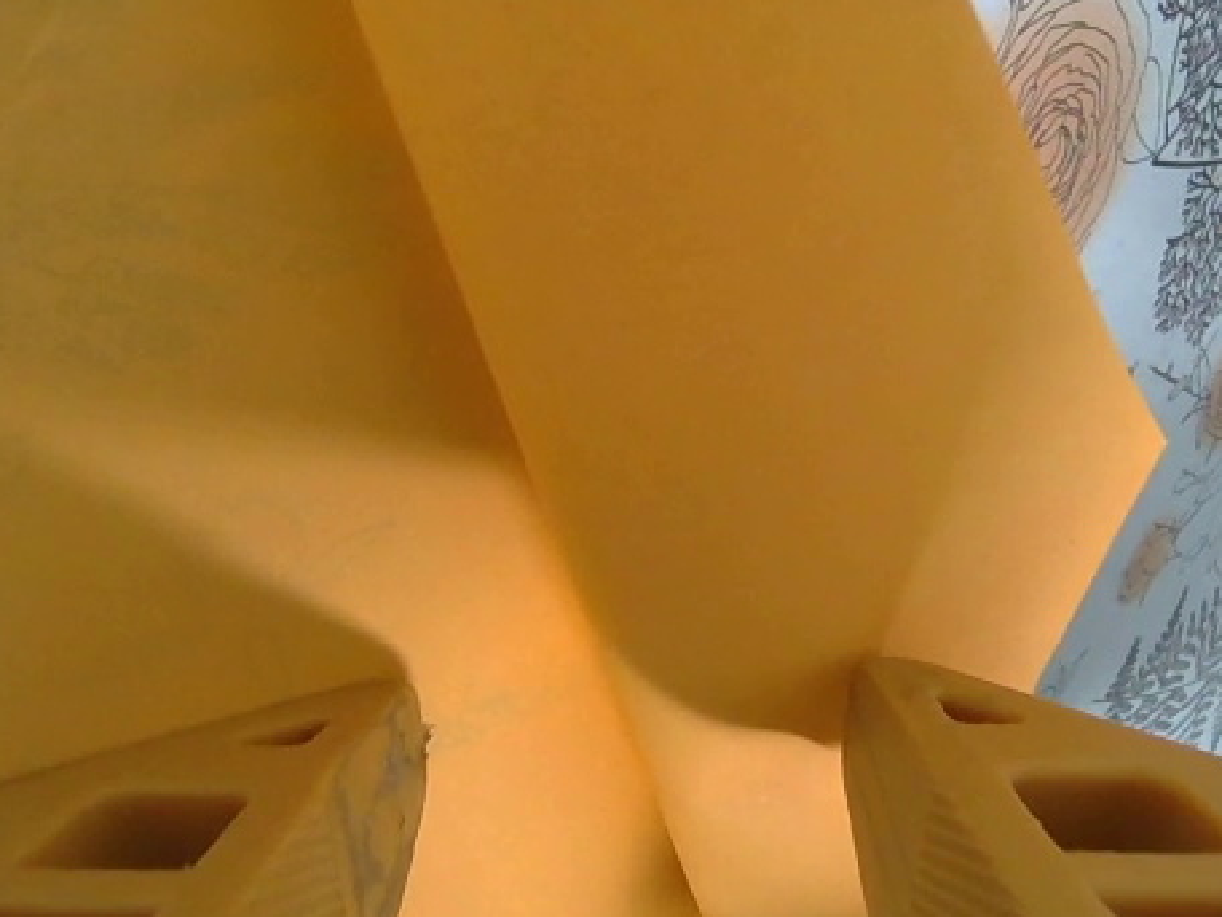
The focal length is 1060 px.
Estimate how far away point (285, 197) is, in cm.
6.8
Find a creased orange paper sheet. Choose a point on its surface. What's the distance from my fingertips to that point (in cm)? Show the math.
Where the fingertips would meet: pixel (621, 715), depth ≈ 9.3 cm
Creased orange paper sheet: pixel (829, 416), depth ≈ 9.1 cm
Forward = object depth − fingertip depth = 9.1 − 9.3 = -0.2 cm
Right of the fingertips ≈ 1.8 cm
Down from the fingertips ≈ -2.7 cm
Total distance = √(forward² + right² + down²) = √((-0.2)² + 1.8² + (-2.7)²) = 3.3 cm
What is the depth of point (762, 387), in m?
0.088
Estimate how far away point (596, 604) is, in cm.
9.7
